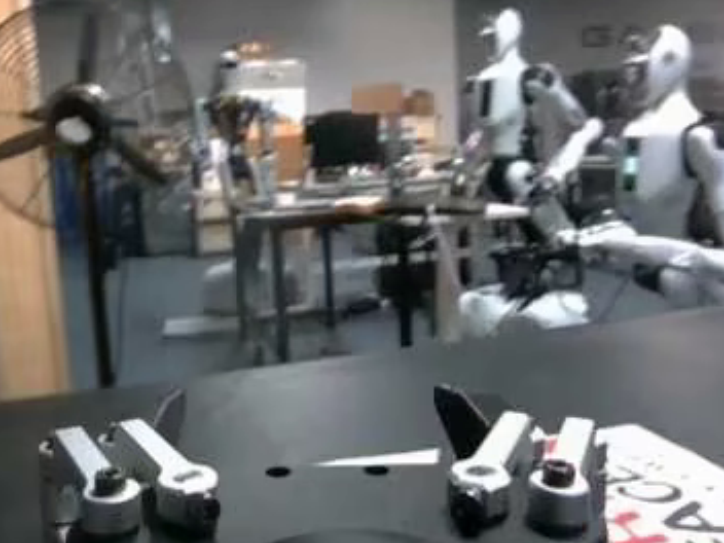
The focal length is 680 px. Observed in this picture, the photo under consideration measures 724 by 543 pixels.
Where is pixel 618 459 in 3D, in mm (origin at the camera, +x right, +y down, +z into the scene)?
(175, 129, 493)

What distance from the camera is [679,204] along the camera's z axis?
6.574 ft

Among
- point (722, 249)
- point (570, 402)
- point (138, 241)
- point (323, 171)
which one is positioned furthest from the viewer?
point (138, 241)

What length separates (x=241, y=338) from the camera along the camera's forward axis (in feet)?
11.595

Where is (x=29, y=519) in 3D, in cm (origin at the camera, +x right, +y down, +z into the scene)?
(-21.5, 16.1, 42.2)

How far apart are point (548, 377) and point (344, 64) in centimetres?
730.0

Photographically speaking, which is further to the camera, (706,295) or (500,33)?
(500,33)

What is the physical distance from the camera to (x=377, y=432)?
0.540 m

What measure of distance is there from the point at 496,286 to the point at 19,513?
283.6 centimetres

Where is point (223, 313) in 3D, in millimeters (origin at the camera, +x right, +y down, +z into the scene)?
(-845, 253, 4034)

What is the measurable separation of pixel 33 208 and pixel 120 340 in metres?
2.104

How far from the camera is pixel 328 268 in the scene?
12.168ft

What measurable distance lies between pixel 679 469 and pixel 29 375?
5.787 feet

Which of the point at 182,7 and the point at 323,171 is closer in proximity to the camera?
the point at 323,171

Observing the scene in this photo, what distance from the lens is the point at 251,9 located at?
23.870ft

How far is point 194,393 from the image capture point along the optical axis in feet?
2.050

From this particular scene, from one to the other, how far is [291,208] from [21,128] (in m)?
1.068

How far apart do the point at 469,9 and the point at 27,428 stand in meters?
7.800

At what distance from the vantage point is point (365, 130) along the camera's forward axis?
4.220 meters

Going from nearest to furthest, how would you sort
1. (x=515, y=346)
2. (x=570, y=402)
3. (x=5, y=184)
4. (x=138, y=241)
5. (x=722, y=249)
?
(x=570, y=402), (x=515, y=346), (x=5, y=184), (x=722, y=249), (x=138, y=241)

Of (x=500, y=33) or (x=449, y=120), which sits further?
(x=449, y=120)

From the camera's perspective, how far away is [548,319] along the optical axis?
295.9cm

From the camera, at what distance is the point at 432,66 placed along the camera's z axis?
7.713 metres
